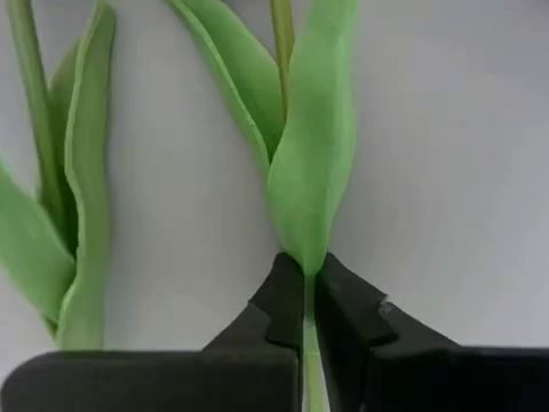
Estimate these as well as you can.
Input: Tell me how far into the scene point (467, 295) sits, measured from the camera. I need it in mm. Leave out the unit.
Output: 106
Input: Tell me how far into the scene the broad leaf @ (311, 172) sits, measured from the camera. I need it in mm. Leave out the unit.
Output: 96
Input: Tell me how far into the scene point (272, 90) sits, measured from the camera. I need it in mm. Leave out the unit.
Output: 101
Input: Tell me how far into the scene point (178, 26) sits, measured from the camera. I need it in mm. Leave out the unit.
Output: 95
Input: Tell me how far into the scene point (514, 220) sits, measured from the camera. I need it in mm. Leave out the unit.
Output: 101
Input: Tell me how far into the scene point (207, 47) sits, measured from the camera. I need it in mm. Leave out the unit.
Output: 93
Input: i need the depth for point (432, 245)
I need it in mm. Leave out the unit.
Output: 102
Input: Between the broad leaf @ (311, 172) and point (178, 26), what's the distance in mm? Leave out the unit.
Output: 51
